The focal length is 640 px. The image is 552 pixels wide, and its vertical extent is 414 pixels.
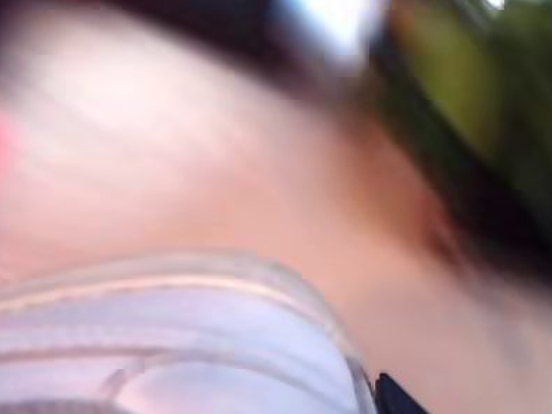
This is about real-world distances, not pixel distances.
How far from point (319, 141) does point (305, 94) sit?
0.036 meters

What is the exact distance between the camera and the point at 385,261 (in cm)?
42.1

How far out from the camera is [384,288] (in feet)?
1.358

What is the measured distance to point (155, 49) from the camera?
1.503 feet

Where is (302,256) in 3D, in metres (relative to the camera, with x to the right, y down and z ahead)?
(0.017, 0.032, 0.417)

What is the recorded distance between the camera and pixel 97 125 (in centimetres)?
43.6

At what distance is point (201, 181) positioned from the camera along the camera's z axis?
0.429 metres

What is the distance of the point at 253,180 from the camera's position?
0.433 metres

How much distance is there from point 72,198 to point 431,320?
0.798ft

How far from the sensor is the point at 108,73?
0.449m

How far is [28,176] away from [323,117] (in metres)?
0.196

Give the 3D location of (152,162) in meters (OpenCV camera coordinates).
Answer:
(-0.080, -0.029, 0.431)

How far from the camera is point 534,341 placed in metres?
0.409

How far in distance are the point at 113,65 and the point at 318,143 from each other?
0.482 ft

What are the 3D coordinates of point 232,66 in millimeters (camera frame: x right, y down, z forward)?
(-30, -98, 460)

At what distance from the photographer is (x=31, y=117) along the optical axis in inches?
17.09

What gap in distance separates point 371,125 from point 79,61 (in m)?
0.201

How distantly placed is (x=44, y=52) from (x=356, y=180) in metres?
0.223
